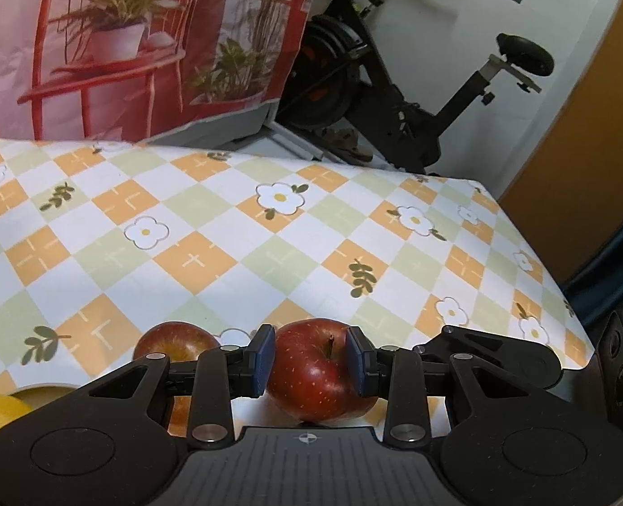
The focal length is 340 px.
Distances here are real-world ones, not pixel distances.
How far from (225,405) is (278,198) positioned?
0.319 metres

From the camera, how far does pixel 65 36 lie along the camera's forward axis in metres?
0.432

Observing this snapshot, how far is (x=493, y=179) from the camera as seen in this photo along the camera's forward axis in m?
1.296

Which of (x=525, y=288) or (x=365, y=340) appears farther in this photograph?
(x=525, y=288)

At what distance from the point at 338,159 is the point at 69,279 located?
1235 mm

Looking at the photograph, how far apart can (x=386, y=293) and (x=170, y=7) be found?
2.616ft

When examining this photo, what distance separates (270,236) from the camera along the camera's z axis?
1.088ft

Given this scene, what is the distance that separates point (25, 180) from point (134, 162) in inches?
5.62

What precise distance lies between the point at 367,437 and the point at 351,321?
233 mm

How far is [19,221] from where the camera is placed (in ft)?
0.795

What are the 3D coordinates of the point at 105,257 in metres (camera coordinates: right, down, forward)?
(-0.180, 0.004, 0.255)

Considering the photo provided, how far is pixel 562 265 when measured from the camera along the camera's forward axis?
2.462 feet

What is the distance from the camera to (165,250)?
0.282 meters

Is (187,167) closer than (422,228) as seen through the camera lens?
Yes

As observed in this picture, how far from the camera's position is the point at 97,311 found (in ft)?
0.730

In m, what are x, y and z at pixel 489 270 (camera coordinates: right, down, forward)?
(0.237, 0.023, 0.404)

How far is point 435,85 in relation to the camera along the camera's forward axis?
4.001ft

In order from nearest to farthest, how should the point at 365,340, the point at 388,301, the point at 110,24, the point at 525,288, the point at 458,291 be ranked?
the point at 365,340 < the point at 388,301 < the point at 458,291 < the point at 525,288 < the point at 110,24

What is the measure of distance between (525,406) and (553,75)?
1431 mm

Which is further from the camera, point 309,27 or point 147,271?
point 309,27

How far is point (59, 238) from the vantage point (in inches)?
9.82

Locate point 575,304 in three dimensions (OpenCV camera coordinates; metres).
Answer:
(0.758, 0.145, 0.741)

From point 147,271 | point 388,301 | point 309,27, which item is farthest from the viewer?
point 309,27
